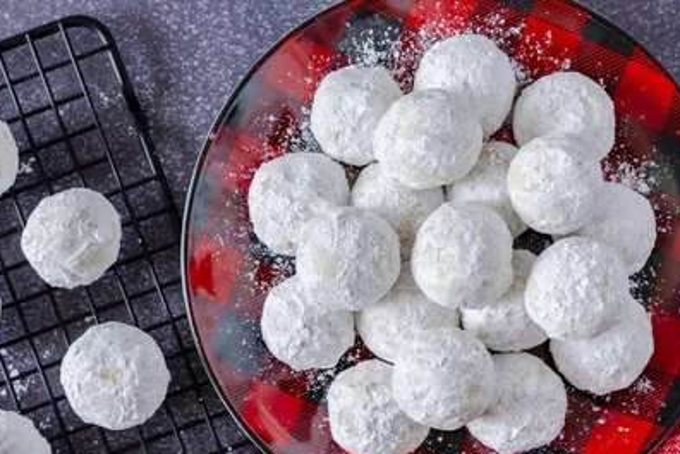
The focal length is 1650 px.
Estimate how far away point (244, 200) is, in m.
0.605
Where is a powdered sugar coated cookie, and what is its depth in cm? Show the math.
Pixel: (576, 289)
Endpoints: (536, 322), (617, 255)
Size in pixels = √((617 - 536)² + (322 - 255)²) = 105 px
Real size ≈ 3.6 cm
Depth = focal length · real size / size in pixels = 1650 · 3.6 / 105 = 56.6 cm
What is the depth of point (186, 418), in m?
0.646
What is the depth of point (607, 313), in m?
0.563
